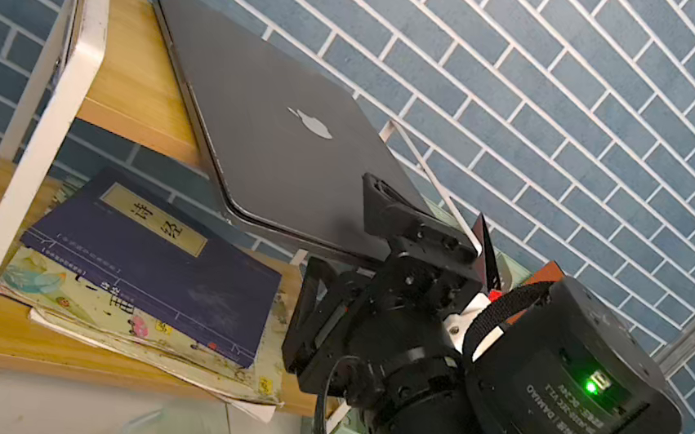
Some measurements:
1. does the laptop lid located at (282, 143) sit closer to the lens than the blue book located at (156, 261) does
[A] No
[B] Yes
B
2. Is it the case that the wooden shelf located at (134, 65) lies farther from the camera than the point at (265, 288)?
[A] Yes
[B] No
B
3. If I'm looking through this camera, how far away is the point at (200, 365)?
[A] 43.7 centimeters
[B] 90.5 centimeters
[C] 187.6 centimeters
A
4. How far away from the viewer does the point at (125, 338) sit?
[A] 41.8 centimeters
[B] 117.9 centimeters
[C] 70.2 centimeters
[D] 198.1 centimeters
A
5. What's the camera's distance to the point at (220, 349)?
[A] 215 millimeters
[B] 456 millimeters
B
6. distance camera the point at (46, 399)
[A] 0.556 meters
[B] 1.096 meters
A
